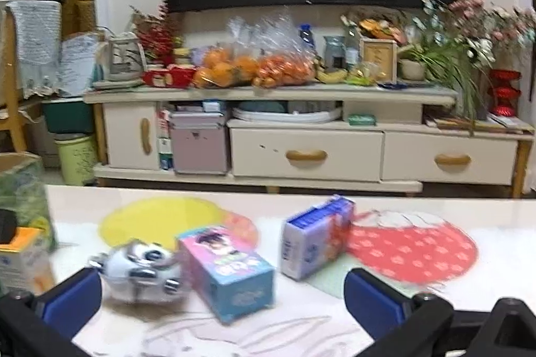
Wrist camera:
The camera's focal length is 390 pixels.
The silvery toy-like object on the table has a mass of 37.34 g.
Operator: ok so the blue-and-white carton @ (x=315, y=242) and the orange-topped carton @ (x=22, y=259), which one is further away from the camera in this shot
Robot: The blue-and-white carton
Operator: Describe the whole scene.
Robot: A table with a colourful cartoon-style cover holds a few small boxes and a silvery toy-like object, with dark gripper fingers with blue pads reaching in from the bottom. Behind it is a long, low white cabinet with wooden handles, its top crowded with bags of orange fruit, bottles, a picture frame and plants.
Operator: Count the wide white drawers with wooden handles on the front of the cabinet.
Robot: There are two wide white drawers with wooden handles.
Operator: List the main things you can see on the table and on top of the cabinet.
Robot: There are small colourful boxes and a silvery toy-like object on the table, and bags of orange fruit, bottles, a picture frame, plants and flowers on the cabinet.
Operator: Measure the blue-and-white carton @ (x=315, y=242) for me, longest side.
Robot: Roughly 74 millimeters
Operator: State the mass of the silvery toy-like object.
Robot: The silvery toy-like object has a mass of 37.34 g.
